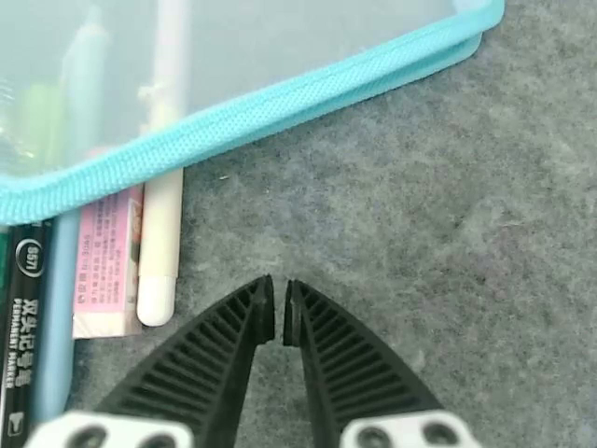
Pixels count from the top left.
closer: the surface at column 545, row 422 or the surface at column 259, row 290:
the surface at column 259, row 290
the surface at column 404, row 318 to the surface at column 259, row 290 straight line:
5.9 centimetres
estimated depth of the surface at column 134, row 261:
14.3 centimetres
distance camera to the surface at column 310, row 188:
15.9 centimetres
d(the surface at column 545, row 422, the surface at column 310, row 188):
12.0 centimetres
